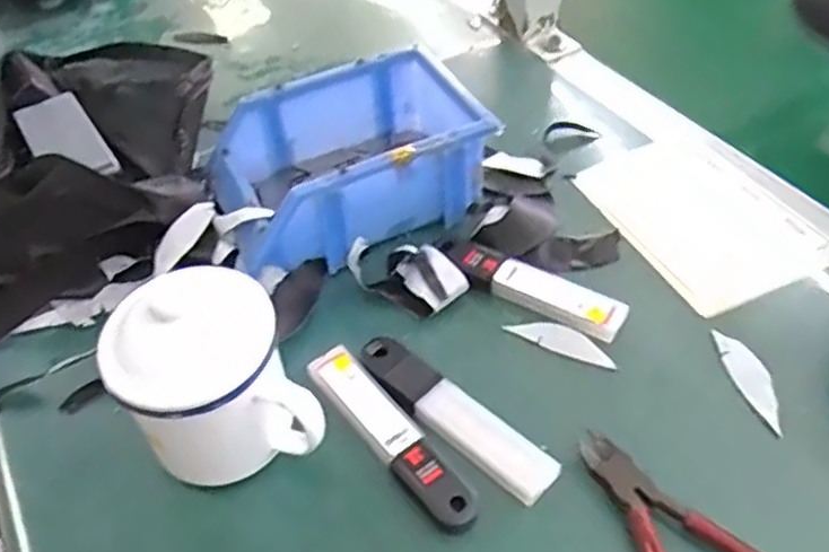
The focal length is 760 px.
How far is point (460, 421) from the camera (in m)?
0.410
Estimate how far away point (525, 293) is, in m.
0.464
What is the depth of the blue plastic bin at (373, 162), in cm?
52.9
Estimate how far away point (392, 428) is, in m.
0.402
